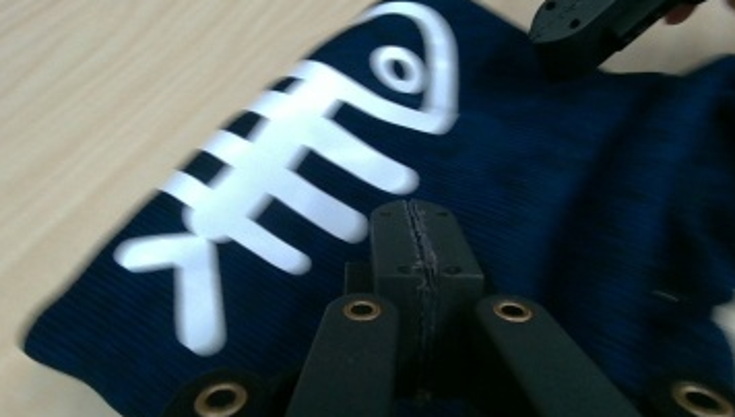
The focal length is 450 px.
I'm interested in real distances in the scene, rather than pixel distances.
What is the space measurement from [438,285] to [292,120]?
0.276 ft

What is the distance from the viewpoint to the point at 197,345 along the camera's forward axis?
11.2 centimetres

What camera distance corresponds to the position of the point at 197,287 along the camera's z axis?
0.390ft

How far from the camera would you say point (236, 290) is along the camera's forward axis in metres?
0.121

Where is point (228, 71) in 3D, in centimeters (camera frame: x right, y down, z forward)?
(-7.1, -6.9, 22.7)

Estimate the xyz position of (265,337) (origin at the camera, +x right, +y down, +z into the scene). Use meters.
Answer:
(-0.024, 0.031, 0.106)

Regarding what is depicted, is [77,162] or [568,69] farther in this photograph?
[77,162]

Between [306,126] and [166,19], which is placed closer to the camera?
[306,126]

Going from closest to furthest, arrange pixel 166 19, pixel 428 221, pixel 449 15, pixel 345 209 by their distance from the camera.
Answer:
pixel 428 221
pixel 345 209
pixel 449 15
pixel 166 19

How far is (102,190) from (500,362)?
181 millimetres

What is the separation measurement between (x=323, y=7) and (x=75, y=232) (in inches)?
6.88

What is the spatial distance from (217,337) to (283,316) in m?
0.019

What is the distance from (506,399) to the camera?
6.0cm

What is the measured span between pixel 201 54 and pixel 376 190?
6.07 inches

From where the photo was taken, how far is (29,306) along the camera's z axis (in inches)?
6.24

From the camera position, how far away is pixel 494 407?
6.6 centimetres

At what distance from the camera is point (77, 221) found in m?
0.177

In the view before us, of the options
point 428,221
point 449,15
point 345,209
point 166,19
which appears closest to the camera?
point 428,221

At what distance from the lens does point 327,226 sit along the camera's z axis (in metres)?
0.131

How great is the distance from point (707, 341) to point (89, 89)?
263mm

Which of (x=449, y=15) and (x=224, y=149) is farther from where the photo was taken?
(x=449, y=15)

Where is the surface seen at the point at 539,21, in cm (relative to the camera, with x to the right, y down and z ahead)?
(5.5, -5.9, 14.2)

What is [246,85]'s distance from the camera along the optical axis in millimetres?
222
